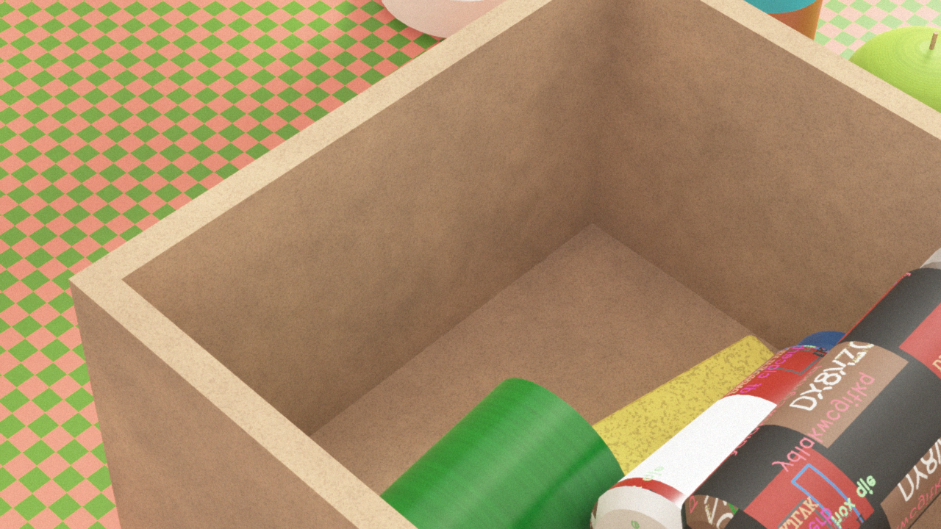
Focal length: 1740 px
the point at (628, 510) camera distance	0.630 m
estimated depth of the point at (90, 403)	0.798 m
camera depth of the point at (512, 384)	0.682 m
3D distance between the point at (407, 56) and the point at (923, 284)	0.422 m
the point at (923, 284) observed depth	0.618 m
the point at (509, 369) distance from viewpoint	0.814 m
camera depth of the point at (761, 171)	0.768 m
